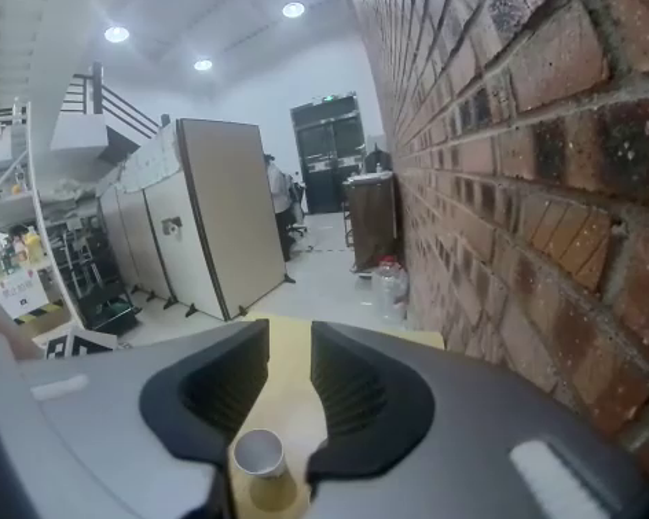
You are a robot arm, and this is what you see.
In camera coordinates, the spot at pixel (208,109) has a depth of 174.6 inches.
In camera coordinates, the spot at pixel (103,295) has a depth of 53.7 inches.
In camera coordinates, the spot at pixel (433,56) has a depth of 10.4 inches.
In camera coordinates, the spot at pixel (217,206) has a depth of 60.6 inches.
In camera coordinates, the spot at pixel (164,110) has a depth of 128.8 inches.
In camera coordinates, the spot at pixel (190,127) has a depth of 46.3 inches.
